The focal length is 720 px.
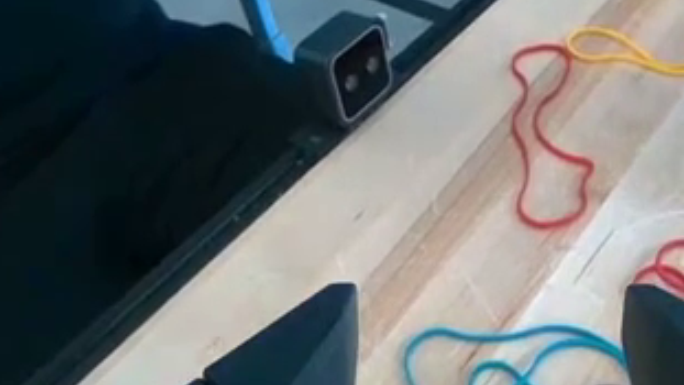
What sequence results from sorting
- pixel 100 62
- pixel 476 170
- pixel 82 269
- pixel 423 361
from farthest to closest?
pixel 100 62
pixel 82 269
pixel 476 170
pixel 423 361

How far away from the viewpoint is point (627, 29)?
0.434 m

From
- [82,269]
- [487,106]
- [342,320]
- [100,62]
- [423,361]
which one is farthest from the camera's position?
[100,62]

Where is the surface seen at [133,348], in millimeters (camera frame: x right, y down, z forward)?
(-91, 69, 331)

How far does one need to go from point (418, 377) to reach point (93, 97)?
50.8 centimetres

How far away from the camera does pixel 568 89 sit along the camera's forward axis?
1.325ft

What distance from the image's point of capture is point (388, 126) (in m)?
0.405

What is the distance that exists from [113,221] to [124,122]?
0.364ft

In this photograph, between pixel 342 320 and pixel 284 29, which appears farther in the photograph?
pixel 284 29

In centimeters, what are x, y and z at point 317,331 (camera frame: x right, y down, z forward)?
(-0.3, 1.7, 8.8)

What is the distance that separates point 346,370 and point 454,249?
0.821ft

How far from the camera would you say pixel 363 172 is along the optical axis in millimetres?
383

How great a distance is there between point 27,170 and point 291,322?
0.617 m

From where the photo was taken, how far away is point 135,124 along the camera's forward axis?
0.670 meters

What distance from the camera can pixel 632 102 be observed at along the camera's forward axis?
38.9 centimetres

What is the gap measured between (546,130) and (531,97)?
0.029 m

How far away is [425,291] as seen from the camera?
12.85 inches

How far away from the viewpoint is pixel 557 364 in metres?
0.292

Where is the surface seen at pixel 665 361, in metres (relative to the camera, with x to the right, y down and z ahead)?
(0.041, 0.022, 0.087)

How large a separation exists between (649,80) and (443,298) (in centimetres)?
19.2

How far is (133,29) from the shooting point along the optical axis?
763 millimetres

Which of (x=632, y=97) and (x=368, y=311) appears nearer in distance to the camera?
(x=368, y=311)

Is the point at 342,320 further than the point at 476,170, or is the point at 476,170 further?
the point at 476,170
